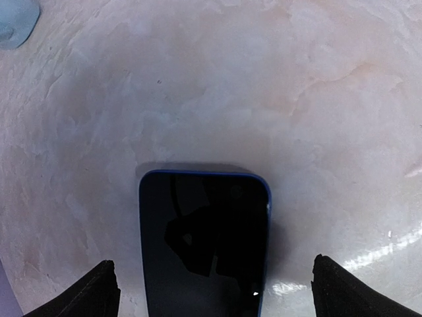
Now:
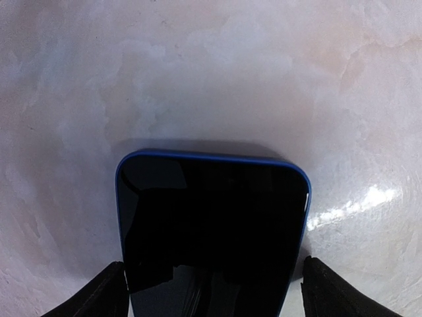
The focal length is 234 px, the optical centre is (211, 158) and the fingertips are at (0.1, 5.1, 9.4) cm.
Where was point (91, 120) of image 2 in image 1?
[127, 163]
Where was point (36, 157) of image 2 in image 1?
[89, 189]
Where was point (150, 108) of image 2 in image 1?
[162, 154]
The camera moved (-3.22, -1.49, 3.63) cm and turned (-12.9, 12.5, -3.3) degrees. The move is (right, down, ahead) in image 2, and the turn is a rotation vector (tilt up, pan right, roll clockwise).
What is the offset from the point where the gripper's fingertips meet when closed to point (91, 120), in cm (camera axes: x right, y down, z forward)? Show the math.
In image 1: (127, 163)
Lens distortion: too large to triangulate
Depth by eye ≈ 8.4 cm
Right of the camera ≈ -4.8 cm
Down from the camera ≈ -1.5 cm
Offset = (right, down, depth) - fingertips = (-4.8, -1.5, 8.4) - (0.1, 5.1, 9.4) = (-4.9, -6.6, -1.0) cm
If I closed now, would that point be between the fingertips? no
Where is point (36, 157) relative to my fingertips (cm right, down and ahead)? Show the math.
In image 1: (89, 189)
Lens distortion: too large to triangulate
Depth by eye ≈ 8.8 cm
Right of the camera ≈ -8.2 cm
Down from the camera ≈ -0.1 cm
Offset = (right, down, depth) - fingertips = (-8.2, -0.1, 8.8) - (0.1, 5.1, 9.4) = (-8.3, -5.2, -0.6) cm
If I closed now, would that point be between the fingertips? no
